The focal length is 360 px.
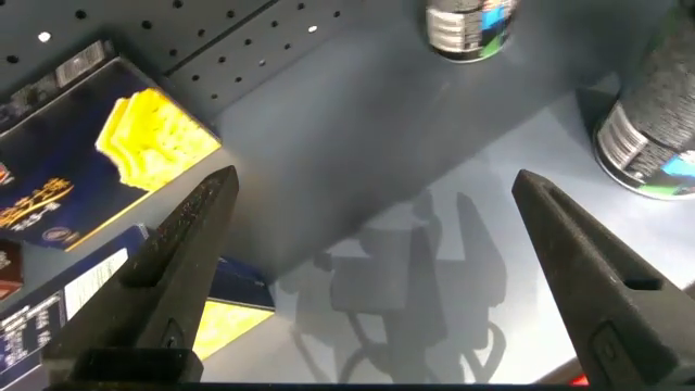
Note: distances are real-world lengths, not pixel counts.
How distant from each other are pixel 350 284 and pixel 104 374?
15.0cm

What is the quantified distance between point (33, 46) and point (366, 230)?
20.8 centimetres

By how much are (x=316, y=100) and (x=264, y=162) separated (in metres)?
0.060

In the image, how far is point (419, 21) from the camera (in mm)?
270

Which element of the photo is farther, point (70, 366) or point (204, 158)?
point (204, 158)

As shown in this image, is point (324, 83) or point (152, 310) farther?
point (324, 83)

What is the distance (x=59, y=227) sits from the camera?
255 millimetres

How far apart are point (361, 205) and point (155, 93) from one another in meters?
0.142

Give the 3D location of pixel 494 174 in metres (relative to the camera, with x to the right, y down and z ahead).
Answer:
(0.088, -0.015, 0.211)

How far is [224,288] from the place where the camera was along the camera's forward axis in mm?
180

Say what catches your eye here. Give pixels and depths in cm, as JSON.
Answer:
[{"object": "navy snack box", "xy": [109, 163], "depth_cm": 23.3}]

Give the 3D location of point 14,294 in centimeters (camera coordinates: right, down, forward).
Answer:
(-25.8, 7.4, 27.0)

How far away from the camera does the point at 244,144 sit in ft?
0.855

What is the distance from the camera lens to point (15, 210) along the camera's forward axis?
0.225m

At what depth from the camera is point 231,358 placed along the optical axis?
20.3 centimetres

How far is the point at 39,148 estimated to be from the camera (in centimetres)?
20.1

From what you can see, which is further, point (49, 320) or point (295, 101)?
point (295, 101)

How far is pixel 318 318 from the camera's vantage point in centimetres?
20.0
